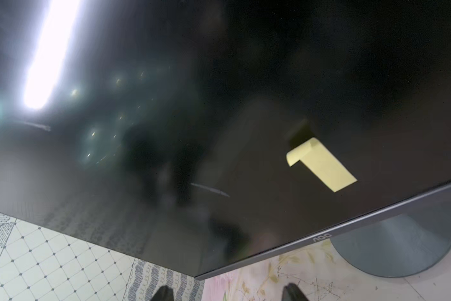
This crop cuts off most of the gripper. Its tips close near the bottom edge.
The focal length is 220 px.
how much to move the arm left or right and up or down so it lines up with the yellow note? right by 59 mm, up by 33 mm
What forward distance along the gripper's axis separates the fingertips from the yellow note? 82 mm
